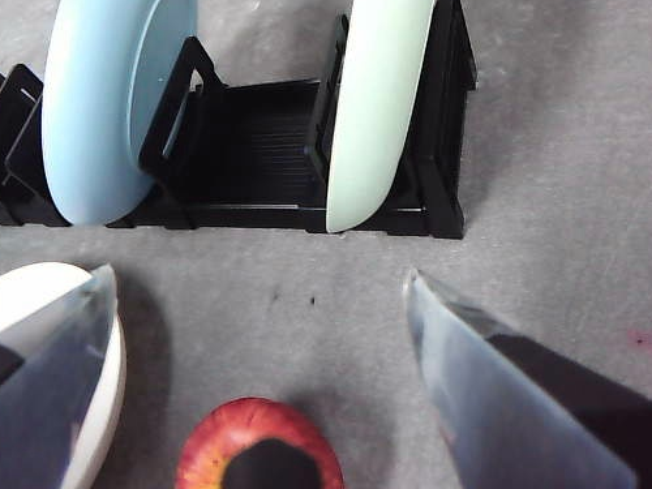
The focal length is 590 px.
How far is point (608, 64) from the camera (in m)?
0.345
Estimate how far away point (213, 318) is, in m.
0.364
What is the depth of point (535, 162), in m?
0.331
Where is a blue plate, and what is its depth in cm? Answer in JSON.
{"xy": [125, 18], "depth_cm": 29.1}
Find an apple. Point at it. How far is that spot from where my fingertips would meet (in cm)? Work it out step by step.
Where the fingertips would meet: at (261, 288), depth ≈ 13.4 cm
Apple: at (253, 442), depth ≈ 24.7 cm
Ahead = object depth − fingertip depth = 24.7 − 13.4 = 11.3 cm
Right of the fingertips ≈ -0.3 cm
Down from the fingertips ≈ 8.7 cm
Distance = √(ahead² + right² + down²) = √(11.3² + (-0.3)² + 8.7²) = 14.3 cm
